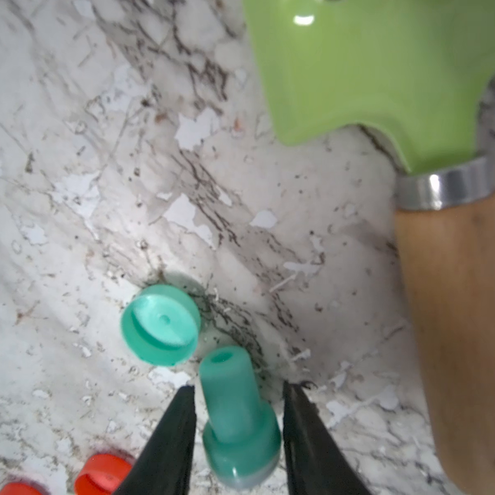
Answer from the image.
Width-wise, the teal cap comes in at 2.6 centimetres.
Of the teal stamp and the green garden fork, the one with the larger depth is the teal stamp.
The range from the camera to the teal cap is 9.8 centimetres.
